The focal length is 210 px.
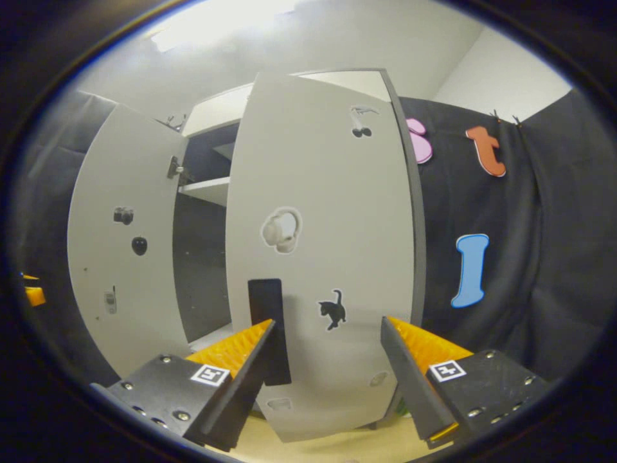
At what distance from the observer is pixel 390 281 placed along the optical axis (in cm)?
25.2

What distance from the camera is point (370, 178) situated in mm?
255

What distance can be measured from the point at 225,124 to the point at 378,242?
41.9cm

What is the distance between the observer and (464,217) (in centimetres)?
57.6

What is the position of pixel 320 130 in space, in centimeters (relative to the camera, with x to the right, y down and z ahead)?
(1.3, -14.9, 23.8)

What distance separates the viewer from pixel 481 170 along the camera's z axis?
55.5cm

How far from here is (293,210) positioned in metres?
0.220

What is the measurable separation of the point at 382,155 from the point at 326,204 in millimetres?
128

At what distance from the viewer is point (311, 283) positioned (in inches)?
8.62

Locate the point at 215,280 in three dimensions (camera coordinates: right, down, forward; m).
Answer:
(-0.269, 0.155, 0.535)

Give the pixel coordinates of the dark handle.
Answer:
[267, 300]

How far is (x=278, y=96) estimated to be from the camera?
0.737 feet

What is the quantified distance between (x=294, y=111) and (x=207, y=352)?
0.295m

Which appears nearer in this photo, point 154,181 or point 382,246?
point 382,246

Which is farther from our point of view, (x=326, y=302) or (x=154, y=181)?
(x=154, y=181)

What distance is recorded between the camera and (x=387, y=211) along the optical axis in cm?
25.9

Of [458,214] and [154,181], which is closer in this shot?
[154,181]

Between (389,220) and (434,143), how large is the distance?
2.022ft
